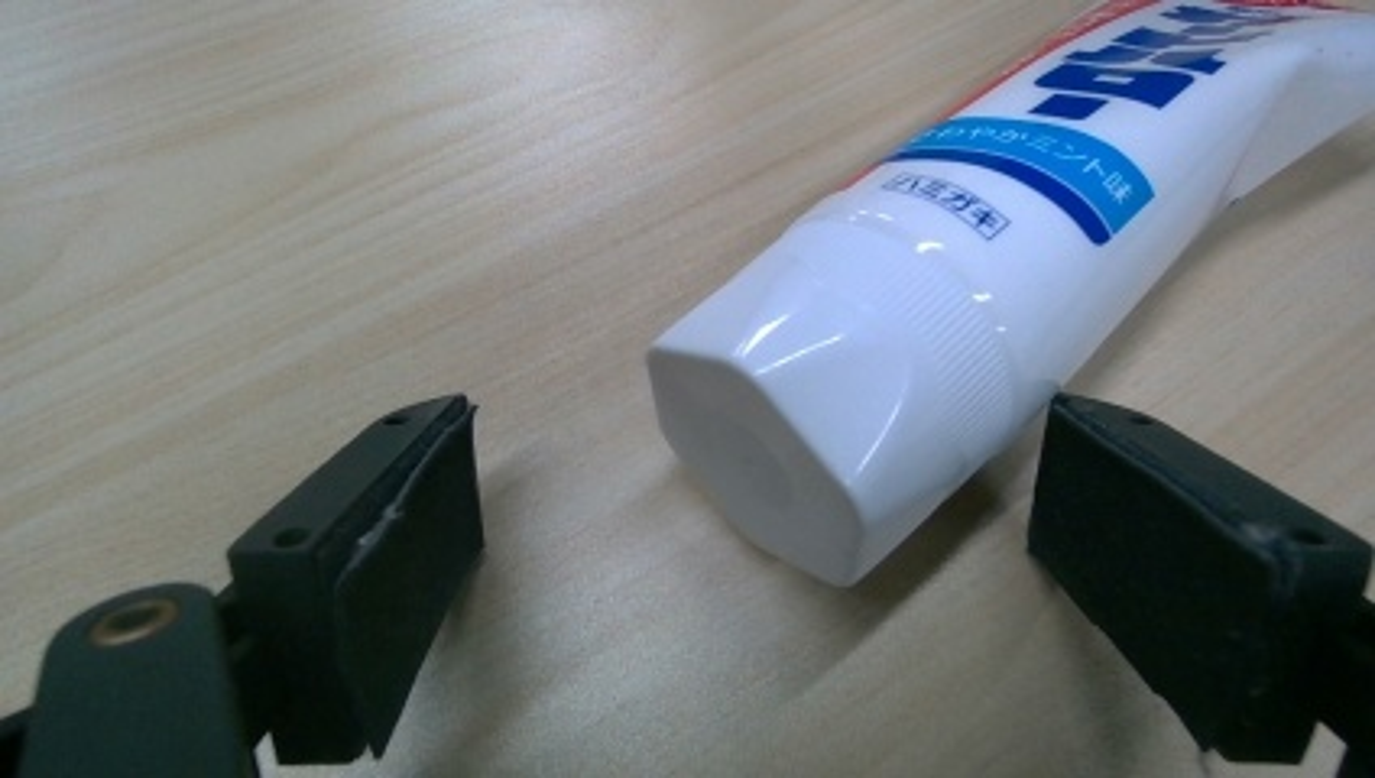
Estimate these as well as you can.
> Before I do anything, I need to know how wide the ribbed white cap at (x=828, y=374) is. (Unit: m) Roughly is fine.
Something like 0.04 meters.
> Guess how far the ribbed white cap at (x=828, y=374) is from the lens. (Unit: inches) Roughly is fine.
That's 3 inches.
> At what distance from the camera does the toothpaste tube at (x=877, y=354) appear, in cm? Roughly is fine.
Depth: 8 centimeters.
